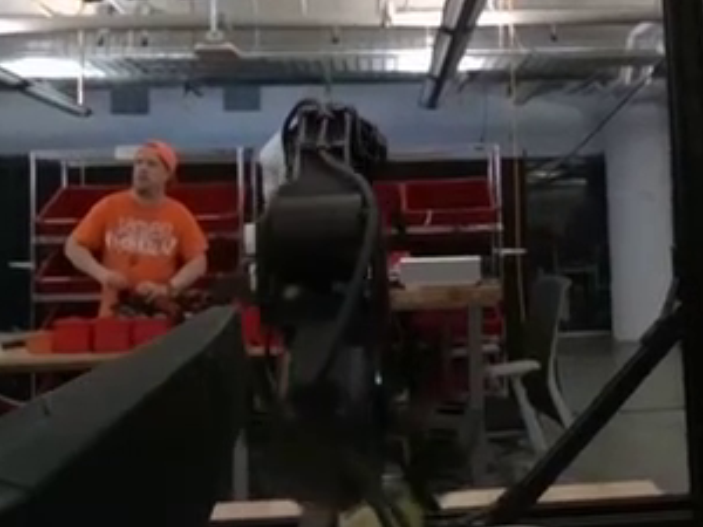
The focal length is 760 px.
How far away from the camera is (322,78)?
518.4 centimetres

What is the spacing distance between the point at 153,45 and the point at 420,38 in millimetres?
1705

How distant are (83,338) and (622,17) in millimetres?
3509

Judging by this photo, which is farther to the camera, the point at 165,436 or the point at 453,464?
the point at 453,464

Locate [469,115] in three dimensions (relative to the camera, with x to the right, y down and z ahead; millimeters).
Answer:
(799, -990, 4987)

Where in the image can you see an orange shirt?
(137, 237)

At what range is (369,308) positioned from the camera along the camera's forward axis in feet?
1.61

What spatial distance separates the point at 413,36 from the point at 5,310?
2865 millimetres

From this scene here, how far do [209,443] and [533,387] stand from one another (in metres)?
3.07

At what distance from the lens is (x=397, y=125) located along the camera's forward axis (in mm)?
5043

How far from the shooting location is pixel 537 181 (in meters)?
4.82

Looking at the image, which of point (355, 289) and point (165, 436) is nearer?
point (165, 436)

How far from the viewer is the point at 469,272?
9.018 ft

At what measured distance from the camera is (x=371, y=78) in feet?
16.83

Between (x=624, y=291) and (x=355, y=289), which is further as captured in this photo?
(x=624, y=291)

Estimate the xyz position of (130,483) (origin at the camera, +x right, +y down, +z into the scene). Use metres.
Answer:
(-0.020, 0.020, 0.074)

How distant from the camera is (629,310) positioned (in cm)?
474.2

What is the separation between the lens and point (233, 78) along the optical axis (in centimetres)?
517.9
